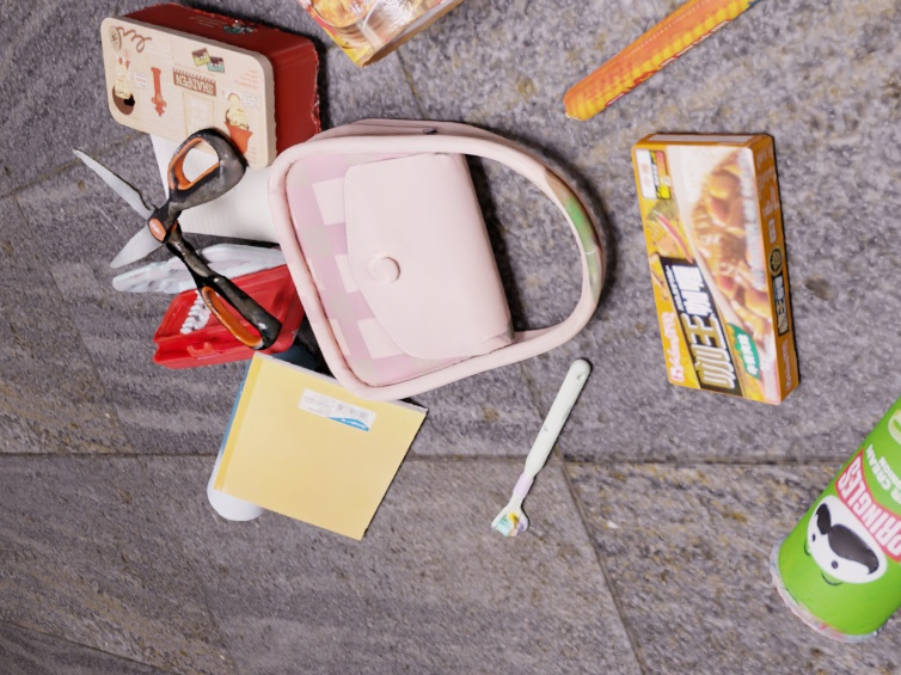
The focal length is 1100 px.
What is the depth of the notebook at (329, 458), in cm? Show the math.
Edge pixels: (227, 428), (391, 484)
True size parallel to the image plane ~ 14.7 cm
Apparent size = sqrt((391 - 227)**2 + (484 - 428)**2) = 173 px
Distance = focal length * true size / apparent size = 1100 * 14.7 / 173 = 93.5 cm
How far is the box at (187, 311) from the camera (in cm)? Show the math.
Edge pixels: (152, 357), (304, 313)
True size parallel to the image plane ~ 13.5 cm
Apparent size = sqrt((304 - 152)**2 + (357 - 313)**2) = 158 px
Distance = focal length * true size / apparent size = 1100 * 13.5 / 158 = 94.0 cm
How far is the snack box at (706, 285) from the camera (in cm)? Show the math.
Edge pixels: (700, 133), (735, 396)
True size parallel to the image plane ~ 15.0 cm
Apparent size = sqrt((735 - 700)**2 + (396 - 133)**2) = 265 px
Distance = focal length * true size / apparent size = 1100 * 15.0 / 265 = 62.3 cm
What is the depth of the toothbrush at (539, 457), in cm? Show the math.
Edge pixels: (590, 363), (504, 536)
True size parallel to the image plane ~ 13.9 cm
Apparent size = sqrt((590 - 504)**2 + (536 - 363)**2) = 193 px
Distance = focal length * true size / apparent size = 1100 * 13.9 / 193 = 79.2 cm
